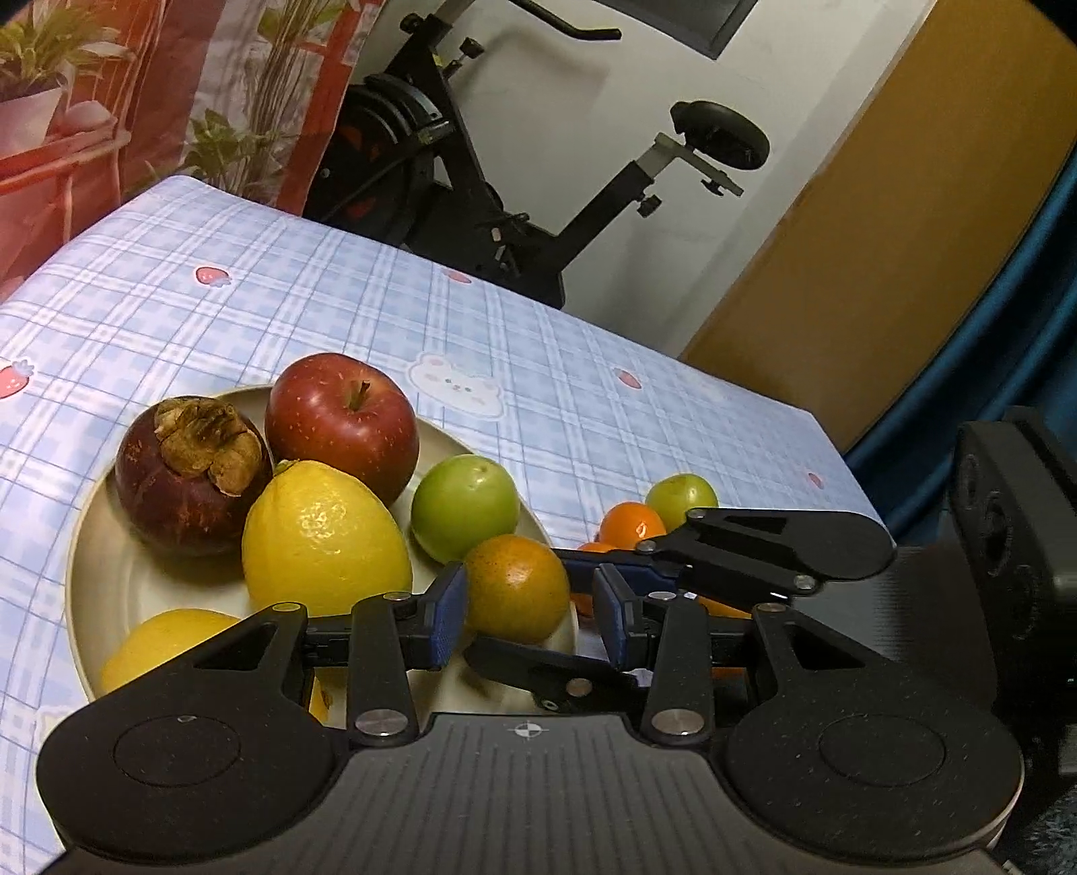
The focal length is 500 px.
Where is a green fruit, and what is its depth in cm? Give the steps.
Pixel: (465, 503)
Opposite edges: (412, 531), (511, 478)
Size in the image = √((511 − 412)² + (531 − 478)²) = 112 px
True size ≈ 4.6 cm
Depth = focal length × true size ÷ size in the image = 500 × 4.6 ÷ 112 = 20.5 cm
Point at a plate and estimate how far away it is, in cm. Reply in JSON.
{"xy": [121, 584], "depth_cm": 12.9}
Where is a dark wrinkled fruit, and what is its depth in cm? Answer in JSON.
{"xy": [192, 460], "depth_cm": 12.8}
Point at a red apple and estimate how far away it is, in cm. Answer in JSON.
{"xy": [334, 411], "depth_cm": 17.0}
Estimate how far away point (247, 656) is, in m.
0.08
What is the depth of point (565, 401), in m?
0.37
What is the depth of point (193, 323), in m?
0.24
